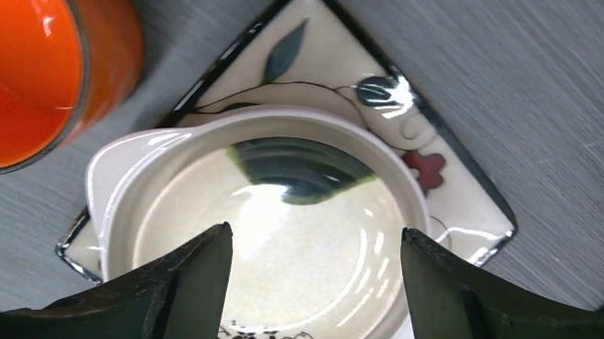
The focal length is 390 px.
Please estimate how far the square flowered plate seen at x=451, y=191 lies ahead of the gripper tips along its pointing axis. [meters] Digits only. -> 0.076
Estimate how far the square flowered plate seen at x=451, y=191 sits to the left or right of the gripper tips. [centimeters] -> right 8.4
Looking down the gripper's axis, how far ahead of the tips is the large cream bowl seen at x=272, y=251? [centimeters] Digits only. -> 3.7
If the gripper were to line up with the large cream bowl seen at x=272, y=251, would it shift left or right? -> left
